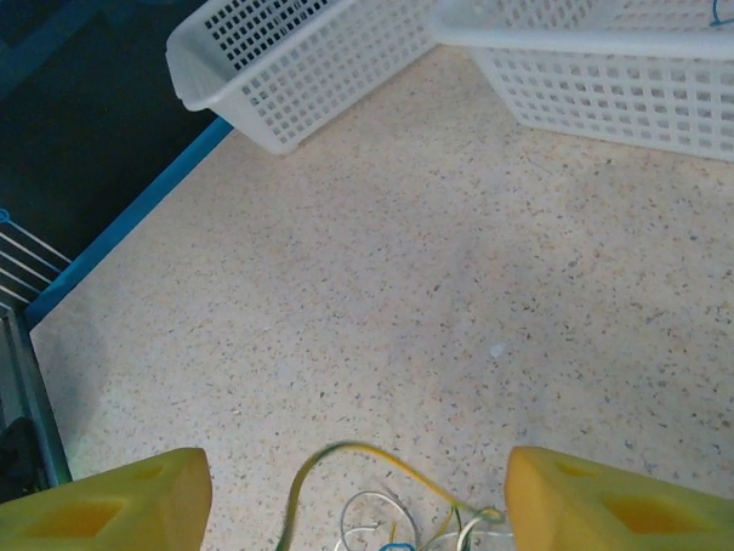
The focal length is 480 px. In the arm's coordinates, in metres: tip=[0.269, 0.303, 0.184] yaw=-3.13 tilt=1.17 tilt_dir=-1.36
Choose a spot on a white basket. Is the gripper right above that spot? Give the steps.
White basket: pixel (277, 66)
Going straight down, the gripper lands: below the picture
Offset right in the picture ≈ -0.102 m
Offset up in the picture ≈ 0.378 m
Picture right, in the arm's axes = (cos(yaw), sin(yaw)) = (cos(-3.13), sin(-3.13)) = (-1.000, -0.012)
Picture up, in the arm's axes = (-sin(yaw), cos(yaw)) = (0.012, -1.000)
Move = offset right * picture right + offset up * picture up = -0.102 * (-1.000, -0.012) + 0.378 * (0.012, -1.000) = (0.107, -0.377) m
New position = tip + move = (0.269, 0.303) + (0.107, -0.377) = (0.376, -0.074) m
Length of the move = sqrt(0.107^2 + (-0.377)^2) = 0.392 m
Lined up (within 0.02 m)? 0.392 >= 0.02, so no
